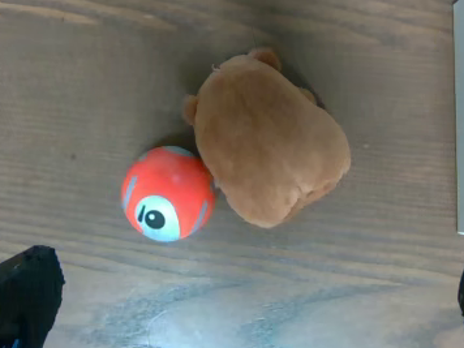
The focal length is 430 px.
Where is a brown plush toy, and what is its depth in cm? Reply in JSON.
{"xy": [273, 146], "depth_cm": 22.7}
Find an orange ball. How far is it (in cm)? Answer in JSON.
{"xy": [168, 183], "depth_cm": 24.9}
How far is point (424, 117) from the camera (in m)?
0.326
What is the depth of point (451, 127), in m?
0.326
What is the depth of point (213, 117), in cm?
24.0
